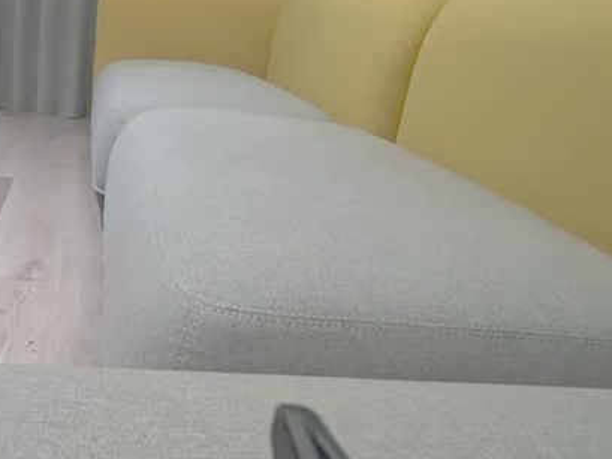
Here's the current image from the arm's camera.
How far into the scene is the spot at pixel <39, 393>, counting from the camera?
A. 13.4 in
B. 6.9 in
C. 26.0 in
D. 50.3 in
A
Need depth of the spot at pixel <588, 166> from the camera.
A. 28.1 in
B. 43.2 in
B
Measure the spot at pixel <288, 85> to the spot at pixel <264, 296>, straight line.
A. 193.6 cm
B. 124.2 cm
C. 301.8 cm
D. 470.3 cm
A
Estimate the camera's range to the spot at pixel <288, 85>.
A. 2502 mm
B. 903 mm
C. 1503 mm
A
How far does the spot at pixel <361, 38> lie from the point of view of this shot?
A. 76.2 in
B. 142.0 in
A
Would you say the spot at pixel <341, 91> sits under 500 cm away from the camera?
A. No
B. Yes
B
